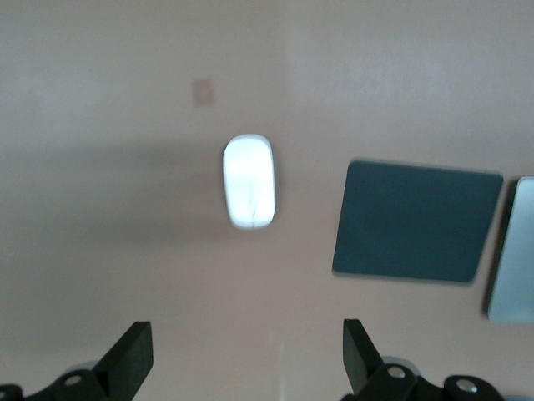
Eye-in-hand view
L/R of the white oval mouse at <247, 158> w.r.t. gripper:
Left.
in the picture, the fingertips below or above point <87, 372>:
Above.
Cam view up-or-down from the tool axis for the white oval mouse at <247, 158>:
Up.
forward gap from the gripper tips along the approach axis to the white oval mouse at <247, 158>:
239 millimeters.
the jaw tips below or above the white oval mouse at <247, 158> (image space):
Below.
